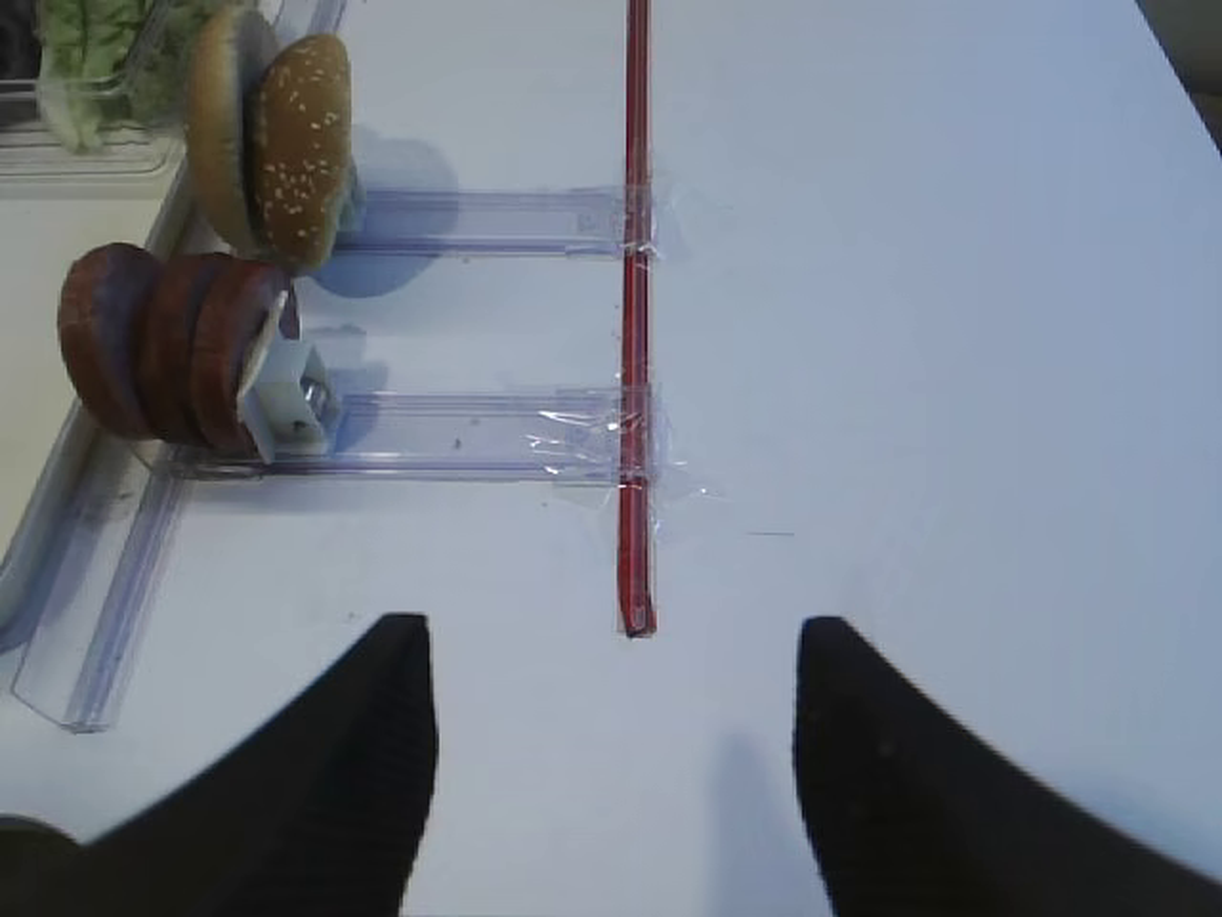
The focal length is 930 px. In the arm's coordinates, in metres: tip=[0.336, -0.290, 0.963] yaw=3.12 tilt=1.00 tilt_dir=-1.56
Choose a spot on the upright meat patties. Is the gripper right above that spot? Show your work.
Upright meat patties: pixel (163, 344)
Where the gripper would land: (637, 889)
Error right in the picture ≈ -0.134 m
Error up in the picture ≈ 0.135 m
Picture right, in the arm's axes = (cos(yaw), sin(yaw)) = (cos(3.12), sin(3.12)) = (-1.000, 0.022)
Picture up, in the arm's axes = (-sin(yaw), cos(yaw)) = (-0.022, -1.000)
Move = error right × picture right + error up × picture up = -0.134 × (-1.000, 0.022) + 0.135 × (-0.022, -1.000) = (0.131, -0.138) m
New position = tip + move = (0.336, -0.290) + (0.131, -0.138) = (0.467, -0.428) m
Distance to move = √(0.131² + (-0.138)²) = 0.190 m
Lined up (within 0.02 m)? 0.190 ≥ 0.02, so no
